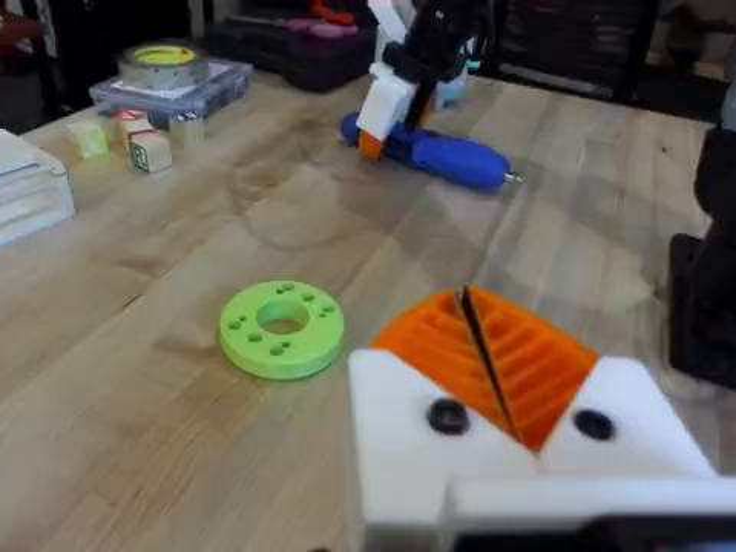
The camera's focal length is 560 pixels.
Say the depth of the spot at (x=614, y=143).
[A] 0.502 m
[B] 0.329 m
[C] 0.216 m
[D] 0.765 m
D
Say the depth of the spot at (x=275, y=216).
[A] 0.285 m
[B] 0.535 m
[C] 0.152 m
B
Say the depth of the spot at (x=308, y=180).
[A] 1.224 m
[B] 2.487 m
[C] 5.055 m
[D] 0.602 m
D
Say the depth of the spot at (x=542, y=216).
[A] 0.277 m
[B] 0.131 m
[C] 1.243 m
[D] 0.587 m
D
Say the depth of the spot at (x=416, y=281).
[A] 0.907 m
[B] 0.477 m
B
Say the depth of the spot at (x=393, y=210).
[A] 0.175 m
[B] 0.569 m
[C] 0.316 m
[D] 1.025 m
B
